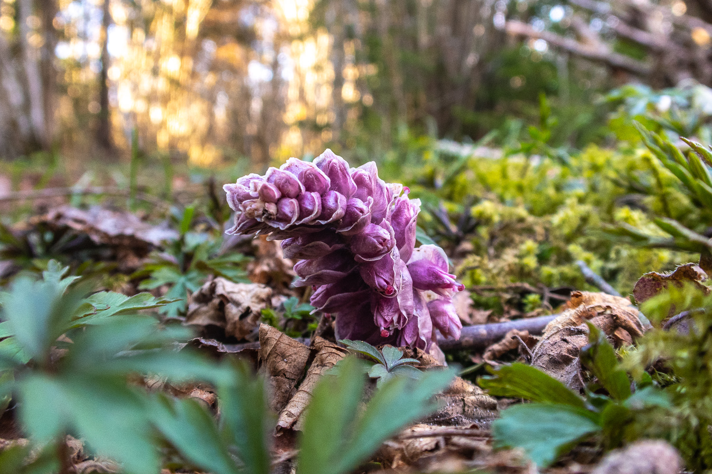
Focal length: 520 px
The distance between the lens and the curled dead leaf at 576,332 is 0.20 m.
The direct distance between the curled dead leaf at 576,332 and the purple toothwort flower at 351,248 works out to 0.09 m.
